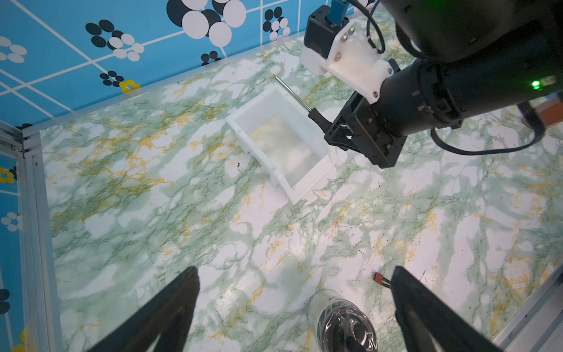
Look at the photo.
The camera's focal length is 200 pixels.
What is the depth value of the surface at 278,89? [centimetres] 37.4 centimetres
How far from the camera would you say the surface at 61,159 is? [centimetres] 37.4 centimetres
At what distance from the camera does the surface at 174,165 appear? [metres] 0.387 metres
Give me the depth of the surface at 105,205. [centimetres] 35.1 centimetres
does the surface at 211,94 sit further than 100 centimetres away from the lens No
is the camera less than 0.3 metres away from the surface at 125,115 No
